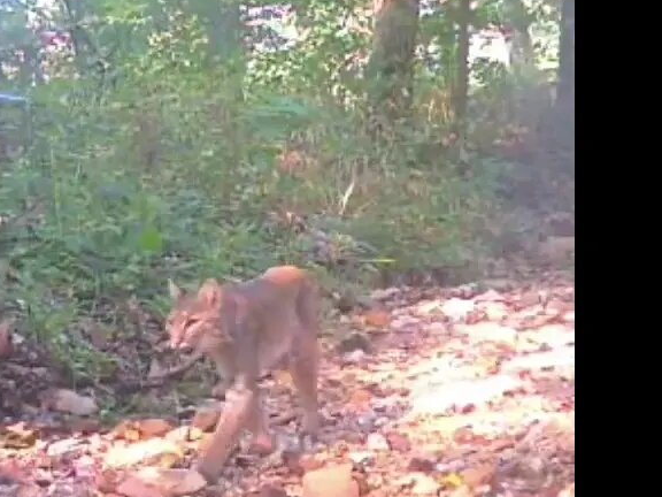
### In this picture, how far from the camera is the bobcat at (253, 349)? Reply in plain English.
The depth of the bobcat at (253, 349) is 4.059 m.

